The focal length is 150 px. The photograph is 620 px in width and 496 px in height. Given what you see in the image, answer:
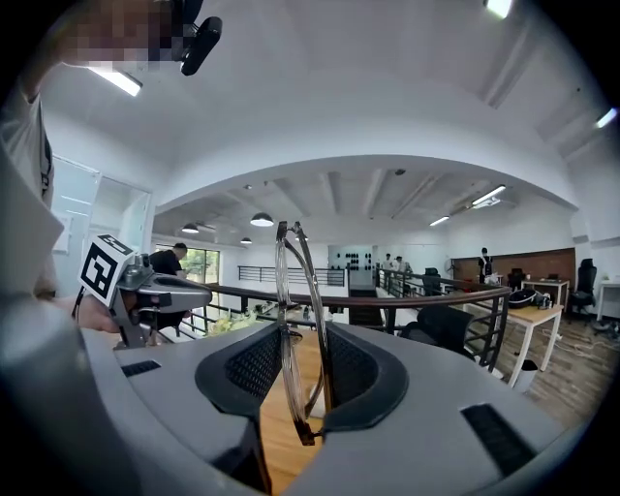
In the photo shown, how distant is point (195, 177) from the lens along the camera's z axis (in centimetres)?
103.7

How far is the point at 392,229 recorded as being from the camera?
4044 millimetres

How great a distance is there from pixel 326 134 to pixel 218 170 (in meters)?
0.872

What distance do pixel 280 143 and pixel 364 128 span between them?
599mm

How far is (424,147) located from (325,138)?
0.705 meters

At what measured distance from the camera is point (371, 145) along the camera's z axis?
0.800m

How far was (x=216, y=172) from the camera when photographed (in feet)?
3.232

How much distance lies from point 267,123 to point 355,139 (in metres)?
0.697

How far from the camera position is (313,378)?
0.543 meters

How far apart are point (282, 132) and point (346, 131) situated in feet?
1.508

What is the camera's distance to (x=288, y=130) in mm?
896

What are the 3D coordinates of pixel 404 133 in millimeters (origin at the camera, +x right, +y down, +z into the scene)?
(665, -810, 766)

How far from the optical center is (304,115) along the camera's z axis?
0.883 meters

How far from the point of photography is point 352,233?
168.89 inches

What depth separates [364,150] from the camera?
808 mm

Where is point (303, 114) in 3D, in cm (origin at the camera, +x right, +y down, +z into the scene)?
(-4.8, -101.5, 88.5)

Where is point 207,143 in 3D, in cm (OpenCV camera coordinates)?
(-95.5, -97.6, 103.0)
